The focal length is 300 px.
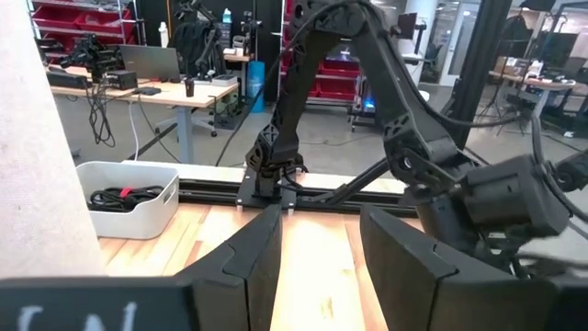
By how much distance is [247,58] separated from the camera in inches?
140.64

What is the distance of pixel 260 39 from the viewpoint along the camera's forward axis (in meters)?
3.911

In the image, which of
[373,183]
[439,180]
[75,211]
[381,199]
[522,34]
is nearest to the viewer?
[75,211]

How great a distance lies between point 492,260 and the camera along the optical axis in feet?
1.030

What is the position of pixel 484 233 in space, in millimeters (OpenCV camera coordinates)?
(199, 69, 313)

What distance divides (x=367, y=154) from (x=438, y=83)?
2189 mm

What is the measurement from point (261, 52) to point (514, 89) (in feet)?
11.756

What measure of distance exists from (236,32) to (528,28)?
381.9 centimetres

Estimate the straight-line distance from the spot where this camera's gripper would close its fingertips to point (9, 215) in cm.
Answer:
12.9

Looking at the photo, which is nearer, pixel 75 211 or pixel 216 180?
pixel 75 211

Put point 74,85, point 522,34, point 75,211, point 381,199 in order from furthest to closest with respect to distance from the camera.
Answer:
point 522,34
point 74,85
point 381,199
point 75,211

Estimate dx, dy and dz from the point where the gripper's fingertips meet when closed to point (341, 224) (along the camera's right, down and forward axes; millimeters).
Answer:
(82, 97, 501)

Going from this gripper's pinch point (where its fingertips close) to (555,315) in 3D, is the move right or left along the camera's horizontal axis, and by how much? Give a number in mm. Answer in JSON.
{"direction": "right", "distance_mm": 22}

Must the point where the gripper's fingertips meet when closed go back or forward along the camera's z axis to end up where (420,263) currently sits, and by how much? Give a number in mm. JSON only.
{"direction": "back", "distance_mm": 44}

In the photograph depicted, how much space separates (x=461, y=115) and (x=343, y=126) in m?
3.543

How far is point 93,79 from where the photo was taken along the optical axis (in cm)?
178.9

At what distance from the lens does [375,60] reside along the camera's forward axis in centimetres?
36.7

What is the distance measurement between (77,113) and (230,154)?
6.884 ft

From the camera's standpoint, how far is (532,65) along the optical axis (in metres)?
3.894

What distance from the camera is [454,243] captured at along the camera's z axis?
0.319 metres

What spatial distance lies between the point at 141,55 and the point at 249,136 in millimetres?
1465

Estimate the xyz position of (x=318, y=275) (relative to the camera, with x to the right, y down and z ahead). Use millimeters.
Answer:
(35, 172, 478)

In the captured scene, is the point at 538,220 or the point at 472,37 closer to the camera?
the point at 538,220

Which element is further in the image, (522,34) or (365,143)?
(522,34)

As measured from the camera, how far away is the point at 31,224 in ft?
0.430

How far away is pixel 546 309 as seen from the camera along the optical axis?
0.122ft

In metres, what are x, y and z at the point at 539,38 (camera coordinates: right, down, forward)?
(3.173, -1.695, 3.839)
